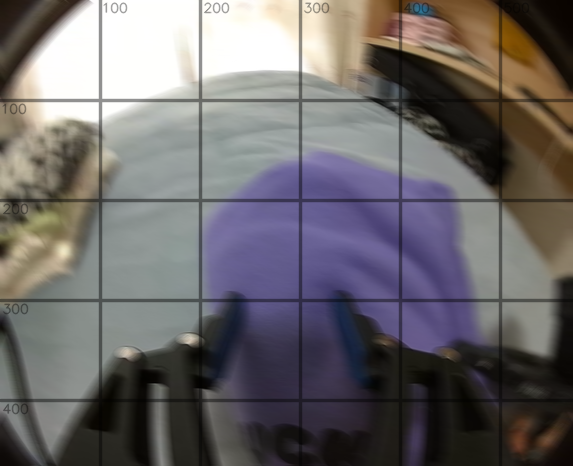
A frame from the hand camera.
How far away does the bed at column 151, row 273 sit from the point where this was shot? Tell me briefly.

Roughly 0.204 metres.

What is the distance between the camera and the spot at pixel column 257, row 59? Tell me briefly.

I'd say 0.775 metres.

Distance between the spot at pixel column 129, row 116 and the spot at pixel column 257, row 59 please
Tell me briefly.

That's roughly 0.649 metres.

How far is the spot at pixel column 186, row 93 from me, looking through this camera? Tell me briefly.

Somewhere near 0.616 metres.

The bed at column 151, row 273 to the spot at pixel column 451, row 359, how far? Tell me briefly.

About 0.253 metres apart.

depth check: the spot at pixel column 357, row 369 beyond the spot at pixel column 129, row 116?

no

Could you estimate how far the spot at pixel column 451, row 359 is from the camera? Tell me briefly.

That's 0.054 metres.

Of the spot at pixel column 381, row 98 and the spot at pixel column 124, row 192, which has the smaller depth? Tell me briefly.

The spot at pixel column 124, row 192 is closest.

